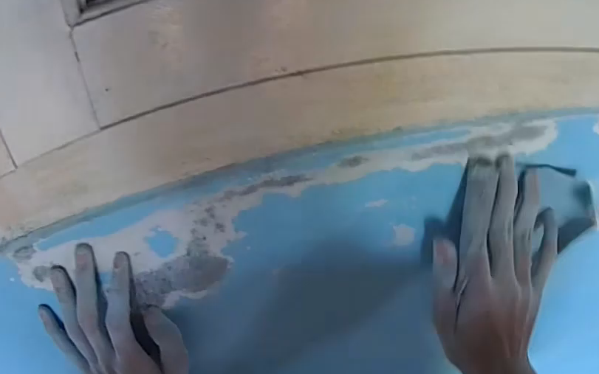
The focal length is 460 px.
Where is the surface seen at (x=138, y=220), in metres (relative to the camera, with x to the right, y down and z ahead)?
(-0.101, 0.016, 0.269)

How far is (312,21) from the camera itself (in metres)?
0.221

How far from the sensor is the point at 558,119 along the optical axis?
277 mm

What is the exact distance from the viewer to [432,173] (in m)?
0.291

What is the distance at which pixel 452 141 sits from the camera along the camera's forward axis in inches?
10.84

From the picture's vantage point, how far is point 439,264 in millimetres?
292

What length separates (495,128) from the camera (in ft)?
0.902

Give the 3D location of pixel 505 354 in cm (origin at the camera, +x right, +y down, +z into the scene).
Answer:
(14.6, 11.9, 28.6)

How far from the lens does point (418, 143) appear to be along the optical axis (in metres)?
0.274

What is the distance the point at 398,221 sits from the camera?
0.311 metres

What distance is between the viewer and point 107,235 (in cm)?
26.8
